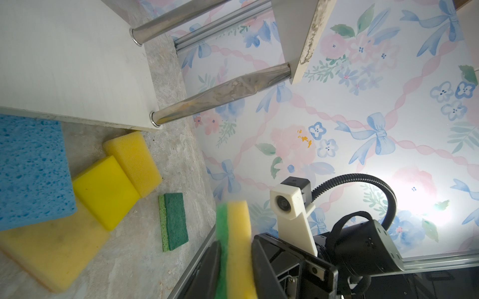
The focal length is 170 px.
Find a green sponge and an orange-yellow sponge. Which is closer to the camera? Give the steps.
Green sponge: pixel (170, 200), depth: about 39.6 cm
Orange-yellow sponge: pixel (128, 148), depth: about 30.6 cm
Comparison: 30.6 < 39.6
Closer: orange-yellow sponge
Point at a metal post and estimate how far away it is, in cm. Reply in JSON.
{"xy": [245, 85], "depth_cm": 29.3}
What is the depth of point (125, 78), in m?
0.286
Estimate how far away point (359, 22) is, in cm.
60.4
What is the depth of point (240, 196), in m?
0.738
